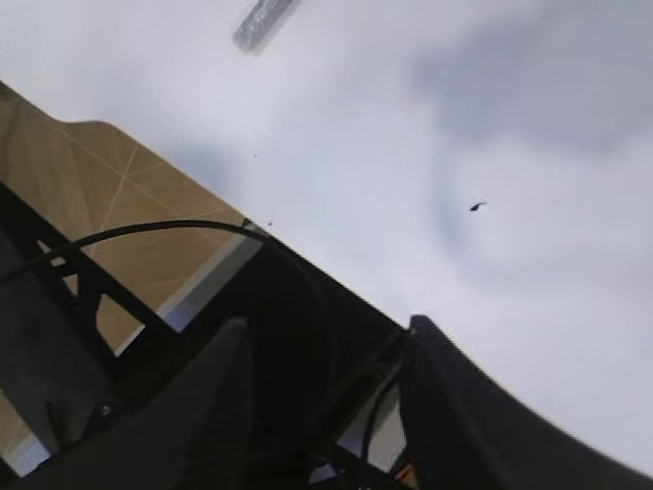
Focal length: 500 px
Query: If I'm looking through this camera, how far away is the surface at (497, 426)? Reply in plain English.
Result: The surface at (497, 426) has a depth from the camera of 2.9 in.
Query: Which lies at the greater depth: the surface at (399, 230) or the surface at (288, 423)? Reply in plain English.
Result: Of the pair the surface at (399, 230) and the surface at (288, 423), the one farther out is the surface at (288, 423).
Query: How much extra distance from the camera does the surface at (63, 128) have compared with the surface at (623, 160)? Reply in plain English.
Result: The surface at (63, 128) sits deeper in the scene than the surface at (623, 160), by 45.7 in.
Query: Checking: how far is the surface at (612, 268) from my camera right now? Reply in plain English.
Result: The surface at (612, 268) appears at a camera distance of 11.0 in.
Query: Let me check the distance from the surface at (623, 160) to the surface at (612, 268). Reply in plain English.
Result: From the surface at (623, 160) to the surface at (612, 268) it is 2.3 in.
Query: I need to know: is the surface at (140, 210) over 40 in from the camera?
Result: Yes.
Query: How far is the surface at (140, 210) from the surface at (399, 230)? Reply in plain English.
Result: distance from the surface at (140, 210) to the surface at (399, 230) is roughly 47.2 in
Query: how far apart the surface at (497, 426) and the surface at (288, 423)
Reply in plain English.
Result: The surface at (497, 426) and the surface at (288, 423) are 19.2 in apart.
